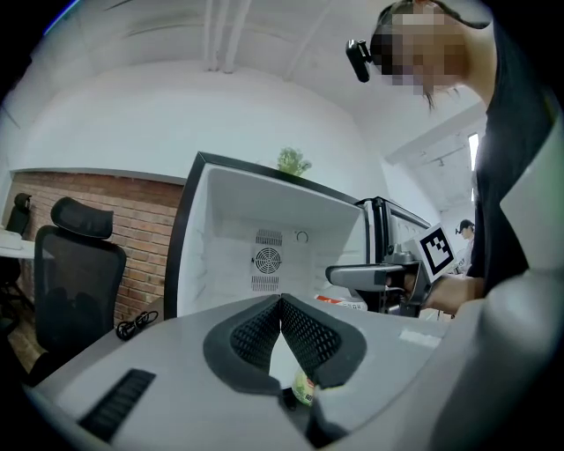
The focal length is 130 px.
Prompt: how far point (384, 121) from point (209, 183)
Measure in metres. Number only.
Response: 1.960

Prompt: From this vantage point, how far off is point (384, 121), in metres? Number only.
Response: 1.079

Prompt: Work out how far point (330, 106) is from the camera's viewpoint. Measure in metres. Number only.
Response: 1.361

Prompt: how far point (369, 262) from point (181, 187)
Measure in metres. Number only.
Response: 1.026

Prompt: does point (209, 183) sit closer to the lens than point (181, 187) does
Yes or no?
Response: Yes.

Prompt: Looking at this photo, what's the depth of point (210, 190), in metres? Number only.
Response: 0.235

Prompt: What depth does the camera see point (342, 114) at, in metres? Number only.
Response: 1.418

